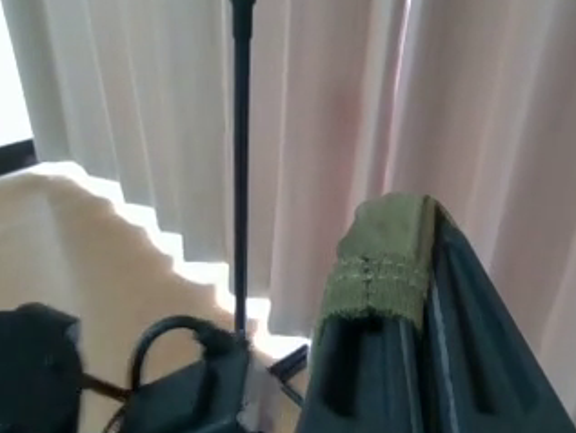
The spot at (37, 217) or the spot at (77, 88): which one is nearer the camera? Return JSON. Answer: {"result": "spot at (77, 88)"}
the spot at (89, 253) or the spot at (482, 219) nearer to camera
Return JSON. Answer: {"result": "spot at (482, 219)"}
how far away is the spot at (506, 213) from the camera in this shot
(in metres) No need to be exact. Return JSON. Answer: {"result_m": 0.7}
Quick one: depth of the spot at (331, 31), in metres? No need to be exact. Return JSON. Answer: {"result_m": 0.8}
